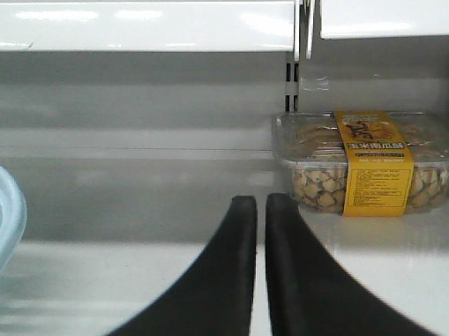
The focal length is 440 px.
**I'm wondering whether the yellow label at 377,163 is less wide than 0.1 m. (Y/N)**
Y

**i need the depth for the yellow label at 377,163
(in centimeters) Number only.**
49

